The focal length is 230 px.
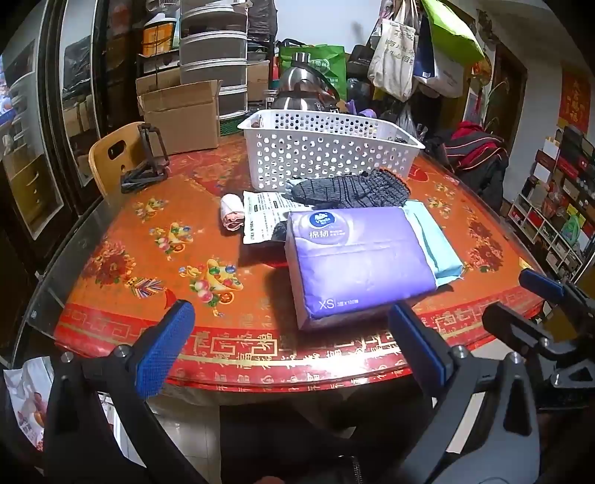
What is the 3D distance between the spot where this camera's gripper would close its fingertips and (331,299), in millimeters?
43

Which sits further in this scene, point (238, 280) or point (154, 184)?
point (154, 184)

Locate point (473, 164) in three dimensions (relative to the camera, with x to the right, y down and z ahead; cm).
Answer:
(75.8, -29.3, 69.4)

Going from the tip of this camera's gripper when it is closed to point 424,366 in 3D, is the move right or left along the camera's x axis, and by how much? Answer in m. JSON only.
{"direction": "right", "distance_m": 0.052}

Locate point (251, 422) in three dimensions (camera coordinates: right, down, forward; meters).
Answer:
(-0.069, 0.324, 0.290)

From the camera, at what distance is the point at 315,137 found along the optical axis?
31.2 cm

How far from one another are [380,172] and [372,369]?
0.788 ft

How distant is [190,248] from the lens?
0.293 meters

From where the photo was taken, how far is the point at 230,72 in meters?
0.588

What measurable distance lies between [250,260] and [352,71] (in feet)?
4.598

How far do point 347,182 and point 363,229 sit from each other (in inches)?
4.14

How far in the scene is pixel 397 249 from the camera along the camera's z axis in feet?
0.609

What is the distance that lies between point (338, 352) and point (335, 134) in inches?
11.10

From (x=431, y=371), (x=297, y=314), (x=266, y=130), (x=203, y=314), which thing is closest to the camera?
(x=431, y=371)

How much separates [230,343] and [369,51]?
1733 mm

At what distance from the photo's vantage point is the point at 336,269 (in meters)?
0.172

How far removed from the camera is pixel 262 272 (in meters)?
0.269

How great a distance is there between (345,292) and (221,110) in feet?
2.384

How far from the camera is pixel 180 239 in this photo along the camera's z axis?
304 mm

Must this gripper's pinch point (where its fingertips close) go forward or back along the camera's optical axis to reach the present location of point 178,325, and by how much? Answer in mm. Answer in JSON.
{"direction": "back", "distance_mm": 42}

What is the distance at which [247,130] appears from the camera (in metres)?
0.315

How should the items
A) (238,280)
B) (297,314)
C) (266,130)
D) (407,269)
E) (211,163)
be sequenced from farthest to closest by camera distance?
(211,163) → (266,130) → (238,280) → (297,314) → (407,269)

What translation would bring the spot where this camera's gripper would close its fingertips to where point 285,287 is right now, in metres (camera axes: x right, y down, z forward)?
(-0.008, 0.025, 0.123)

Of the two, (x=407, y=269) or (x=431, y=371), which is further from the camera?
(x=407, y=269)

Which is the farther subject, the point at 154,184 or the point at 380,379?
the point at 154,184

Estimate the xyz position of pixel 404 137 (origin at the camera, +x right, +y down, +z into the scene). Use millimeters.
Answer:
(219, -190, 378)

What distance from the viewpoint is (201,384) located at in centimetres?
16.6
